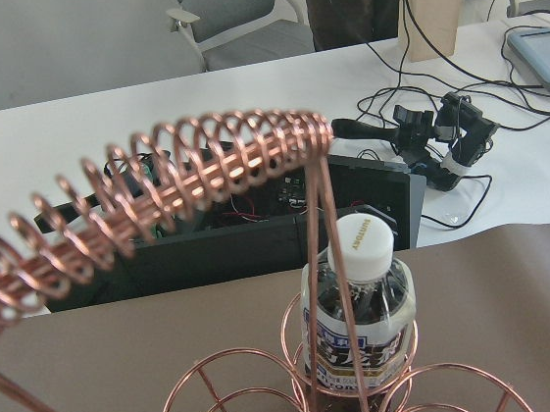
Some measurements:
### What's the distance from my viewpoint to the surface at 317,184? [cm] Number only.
12.2

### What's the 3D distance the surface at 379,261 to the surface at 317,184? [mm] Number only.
96

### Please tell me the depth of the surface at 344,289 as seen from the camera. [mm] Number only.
143

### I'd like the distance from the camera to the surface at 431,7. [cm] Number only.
88.5

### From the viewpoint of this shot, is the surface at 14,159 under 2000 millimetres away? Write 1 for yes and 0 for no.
1

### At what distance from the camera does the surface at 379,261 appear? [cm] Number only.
20.6

